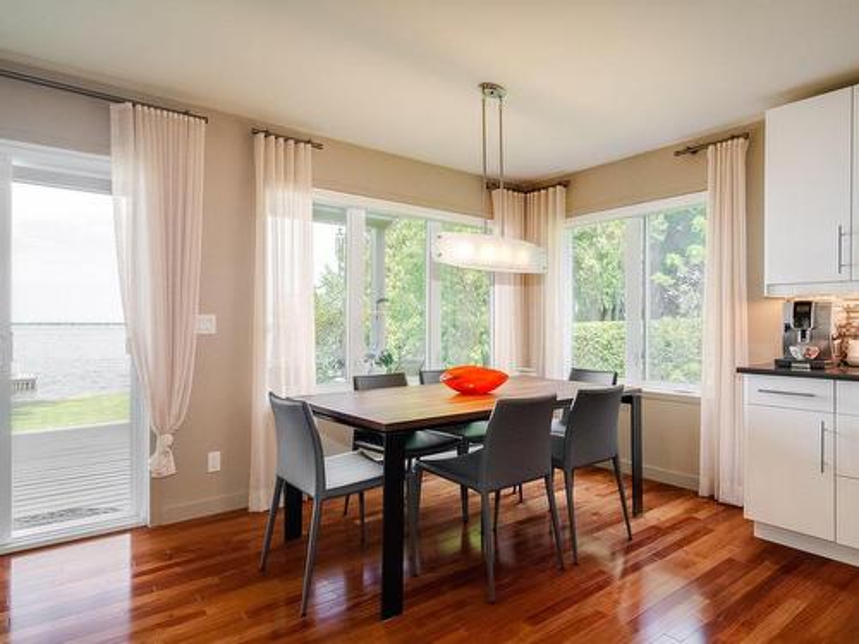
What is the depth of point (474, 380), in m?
3.057
